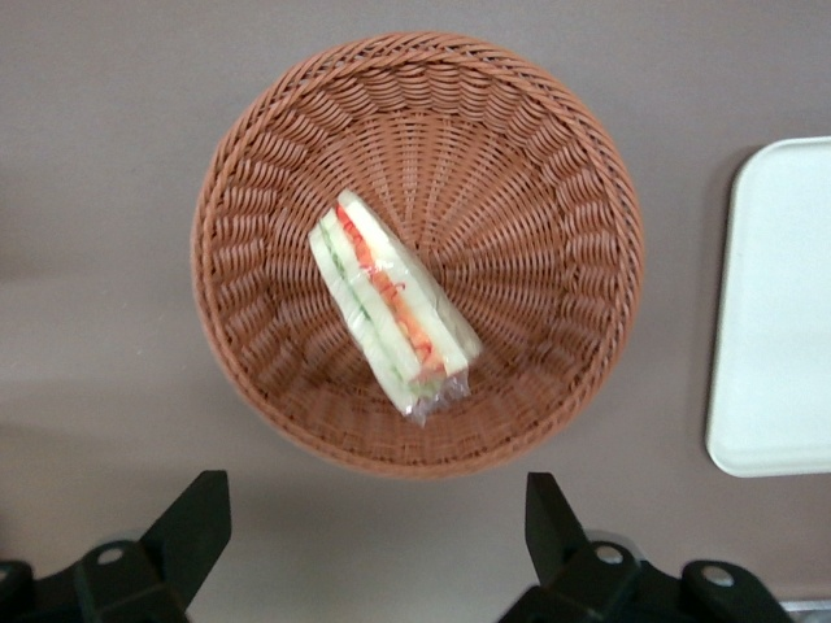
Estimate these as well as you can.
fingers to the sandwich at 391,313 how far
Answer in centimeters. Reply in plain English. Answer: Roughly 13.4cm.
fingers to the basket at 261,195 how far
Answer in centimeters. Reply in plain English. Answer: Roughly 24.2cm.
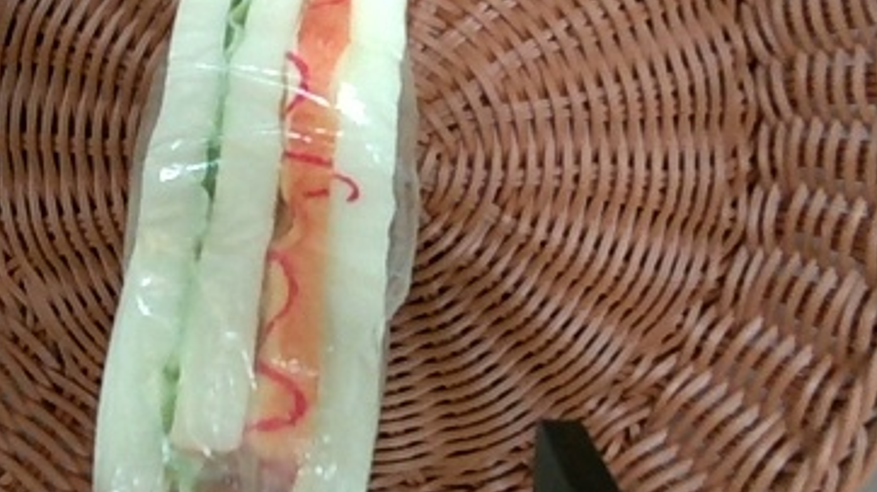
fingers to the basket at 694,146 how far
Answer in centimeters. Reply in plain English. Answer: Roughly 15.3cm.
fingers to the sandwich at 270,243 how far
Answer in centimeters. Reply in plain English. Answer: Roughly 3.4cm.
